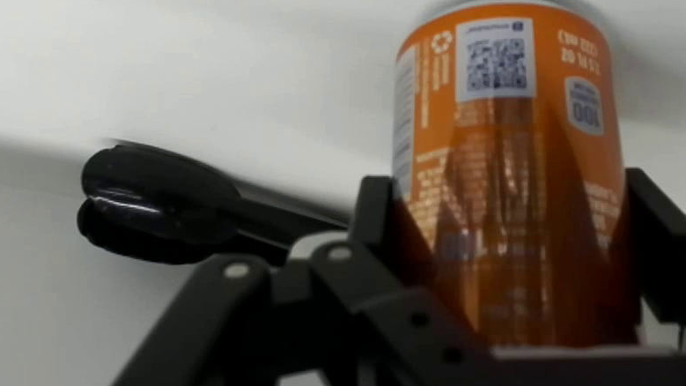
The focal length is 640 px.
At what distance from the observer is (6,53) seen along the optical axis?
0.795 ft

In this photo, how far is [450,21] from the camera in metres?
0.15

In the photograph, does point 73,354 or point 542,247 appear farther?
point 73,354

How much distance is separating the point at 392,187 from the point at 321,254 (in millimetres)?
38

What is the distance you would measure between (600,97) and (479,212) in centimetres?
4.3

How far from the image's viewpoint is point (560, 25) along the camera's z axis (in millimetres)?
147

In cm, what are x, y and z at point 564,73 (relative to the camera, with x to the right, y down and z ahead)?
(5.0, -2.7, 14.2)

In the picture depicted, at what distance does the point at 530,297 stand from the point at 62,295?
0.32 meters

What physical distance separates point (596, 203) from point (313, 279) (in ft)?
0.20

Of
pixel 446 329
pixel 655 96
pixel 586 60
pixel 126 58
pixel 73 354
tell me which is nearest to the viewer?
pixel 446 329

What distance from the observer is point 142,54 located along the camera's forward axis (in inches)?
8.78

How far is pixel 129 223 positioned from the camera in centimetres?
30.3

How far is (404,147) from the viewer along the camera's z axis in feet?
0.50

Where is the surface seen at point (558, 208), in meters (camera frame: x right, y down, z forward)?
(0.044, 0.003, 0.130)

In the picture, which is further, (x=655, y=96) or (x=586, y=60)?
(x=655, y=96)

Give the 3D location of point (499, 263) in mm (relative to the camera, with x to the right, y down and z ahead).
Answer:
(31, 14, 127)

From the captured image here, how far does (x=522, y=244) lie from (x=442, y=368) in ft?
0.17

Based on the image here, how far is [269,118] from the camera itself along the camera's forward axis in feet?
0.82

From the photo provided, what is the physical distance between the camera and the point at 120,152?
292mm

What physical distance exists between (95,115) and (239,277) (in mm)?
191

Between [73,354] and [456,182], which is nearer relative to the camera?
[456,182]

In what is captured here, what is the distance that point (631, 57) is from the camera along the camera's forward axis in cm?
17.0

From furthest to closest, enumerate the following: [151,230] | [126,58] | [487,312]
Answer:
1. [151,230]
2. [126,58]
3. [487,312]
